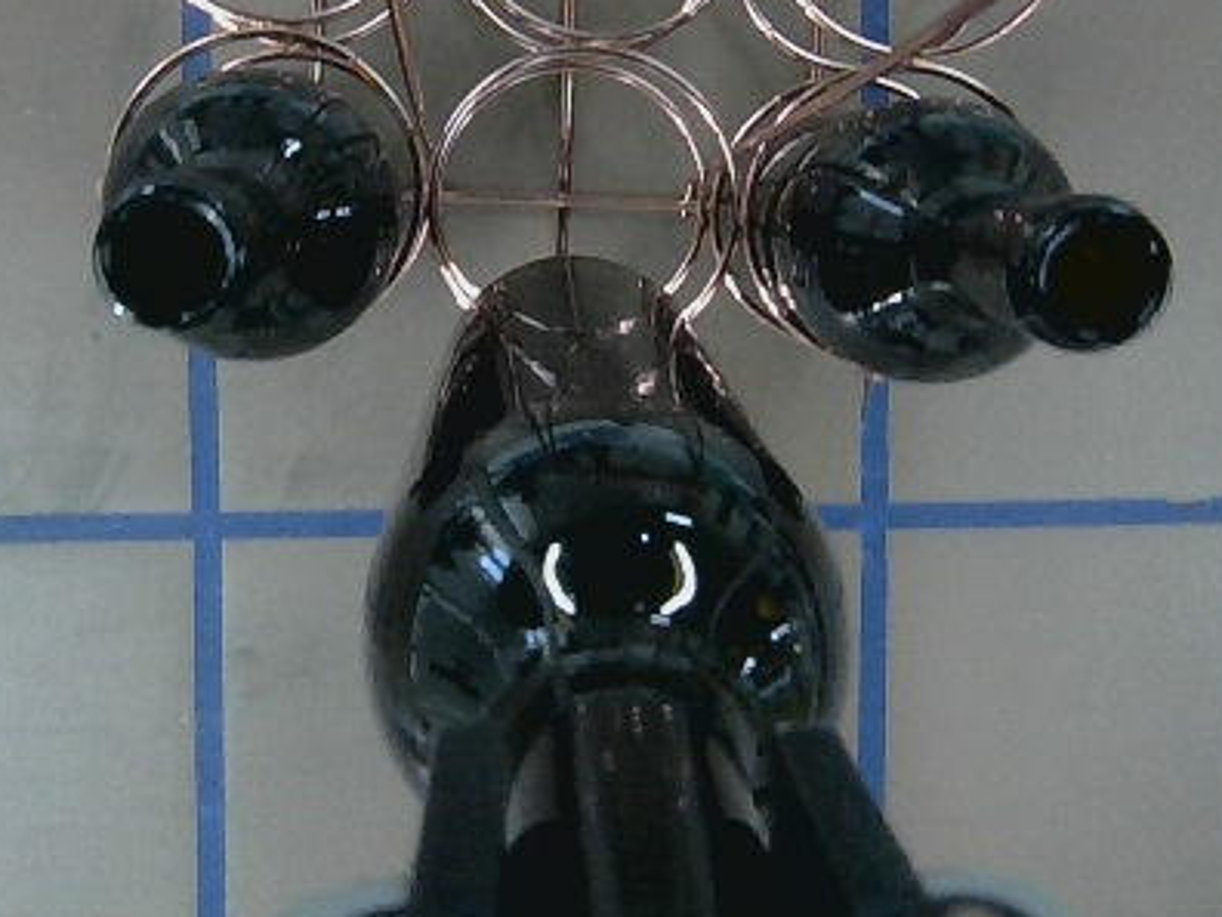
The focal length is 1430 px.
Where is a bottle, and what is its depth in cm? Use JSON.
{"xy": [927, 239], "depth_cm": 32.2}
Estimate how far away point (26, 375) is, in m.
0.498
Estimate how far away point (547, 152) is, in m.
0.500
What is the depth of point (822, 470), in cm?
51.2
